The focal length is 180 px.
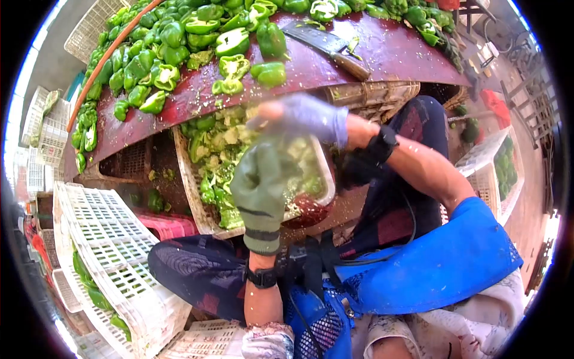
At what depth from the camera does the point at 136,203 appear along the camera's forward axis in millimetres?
677

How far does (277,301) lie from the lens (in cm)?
23.8

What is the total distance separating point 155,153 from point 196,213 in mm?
581

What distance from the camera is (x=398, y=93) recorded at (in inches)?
15.78

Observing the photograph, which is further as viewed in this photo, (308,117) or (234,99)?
(234,99)

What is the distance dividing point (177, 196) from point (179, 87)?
53.1 cm

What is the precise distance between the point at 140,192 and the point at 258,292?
35.07 inches

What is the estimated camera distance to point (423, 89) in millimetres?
730

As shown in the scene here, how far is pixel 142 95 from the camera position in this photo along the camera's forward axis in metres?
0.382

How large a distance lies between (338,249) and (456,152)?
934 mm

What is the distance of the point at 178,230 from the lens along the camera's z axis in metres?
0.523

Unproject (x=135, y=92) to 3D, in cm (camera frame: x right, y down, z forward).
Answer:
(-44.5, -22.5, 37.3)

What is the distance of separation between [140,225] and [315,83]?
642mm

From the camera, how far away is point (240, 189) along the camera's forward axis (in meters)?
0.214

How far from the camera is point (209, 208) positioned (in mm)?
509

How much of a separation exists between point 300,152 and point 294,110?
227 millimetres

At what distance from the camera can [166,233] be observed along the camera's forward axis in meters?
0.456

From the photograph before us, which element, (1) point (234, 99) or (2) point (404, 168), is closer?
(2) point (404, 168)

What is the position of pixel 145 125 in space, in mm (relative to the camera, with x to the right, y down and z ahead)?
(-390, -119, 391)

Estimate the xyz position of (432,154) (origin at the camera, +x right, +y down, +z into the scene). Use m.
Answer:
(0.219, -0.020, 0.209)
